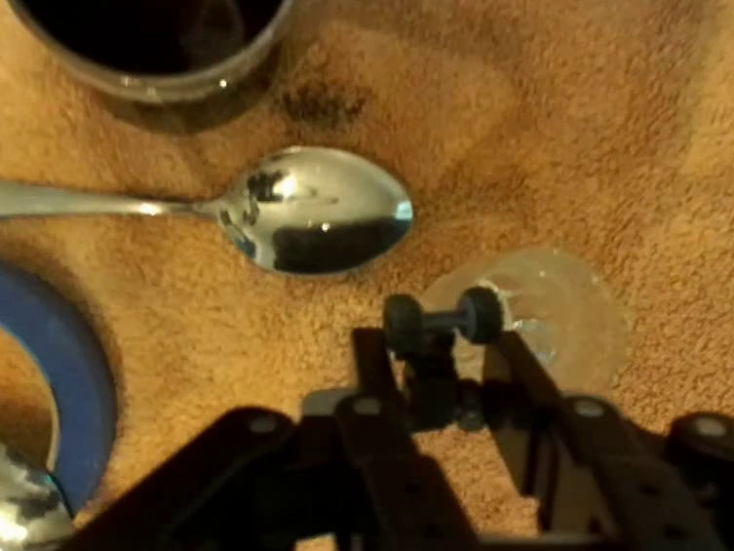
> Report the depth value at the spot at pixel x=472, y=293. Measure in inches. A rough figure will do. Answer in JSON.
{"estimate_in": 7}
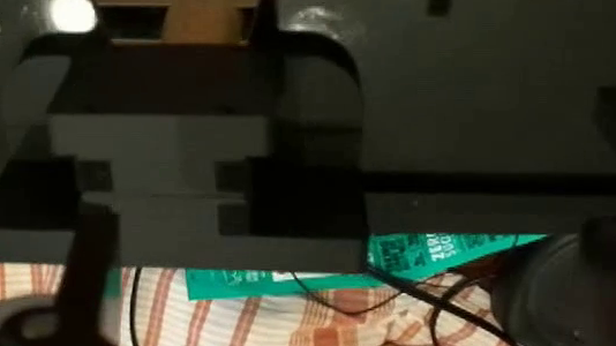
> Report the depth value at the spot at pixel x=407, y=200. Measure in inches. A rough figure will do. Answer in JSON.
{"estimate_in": 10}
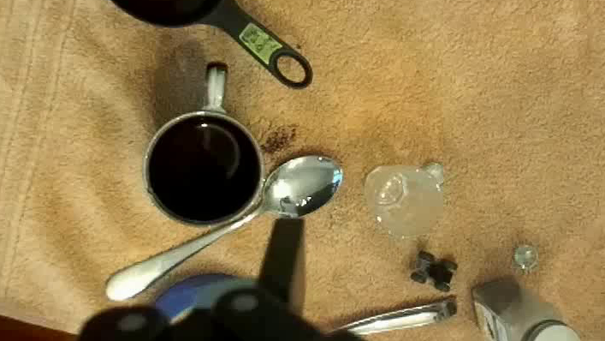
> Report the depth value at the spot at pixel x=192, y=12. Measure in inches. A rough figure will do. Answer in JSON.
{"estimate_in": 18}
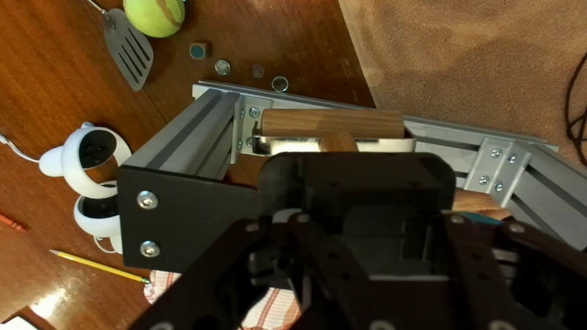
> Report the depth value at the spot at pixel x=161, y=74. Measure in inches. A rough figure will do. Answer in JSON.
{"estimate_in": 18}
